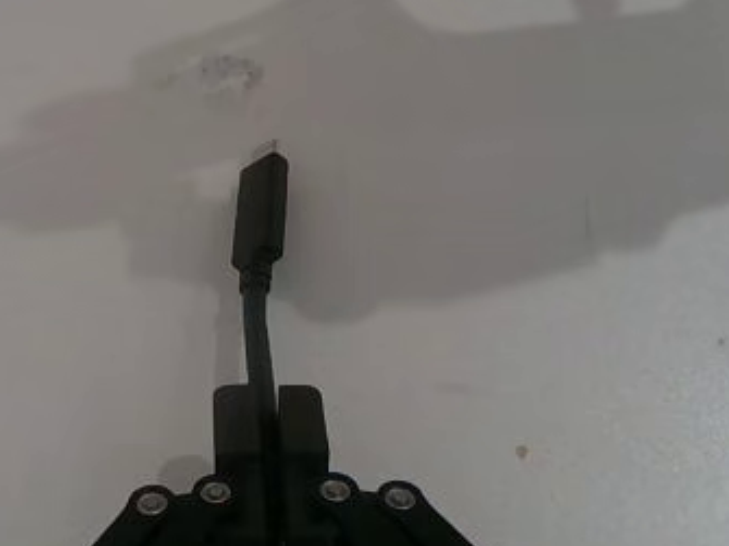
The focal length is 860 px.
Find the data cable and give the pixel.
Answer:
(260, 218)

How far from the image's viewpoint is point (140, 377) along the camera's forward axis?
0.182 metres

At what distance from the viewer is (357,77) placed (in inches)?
9.37

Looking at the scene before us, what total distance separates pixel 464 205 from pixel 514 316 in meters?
0.032

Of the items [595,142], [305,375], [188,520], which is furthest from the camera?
[595,142]

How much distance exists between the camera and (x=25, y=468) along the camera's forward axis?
0.168 meters

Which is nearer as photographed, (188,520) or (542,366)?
(188,520)

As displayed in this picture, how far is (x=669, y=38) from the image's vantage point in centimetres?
26.4

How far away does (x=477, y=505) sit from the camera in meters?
0.176

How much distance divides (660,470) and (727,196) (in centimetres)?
8.1

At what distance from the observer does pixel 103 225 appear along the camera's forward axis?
0.202 m

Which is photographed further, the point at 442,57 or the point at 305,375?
the point at 442,57

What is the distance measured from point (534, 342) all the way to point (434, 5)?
0.113 m

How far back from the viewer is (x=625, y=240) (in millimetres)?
219

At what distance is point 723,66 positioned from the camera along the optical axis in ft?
0.853

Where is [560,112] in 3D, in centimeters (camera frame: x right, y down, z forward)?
(5.1, -4.3, 24.1)

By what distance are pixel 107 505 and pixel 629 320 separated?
124mm

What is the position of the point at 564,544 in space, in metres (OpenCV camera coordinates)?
(0.039, 0.054, 0.174)
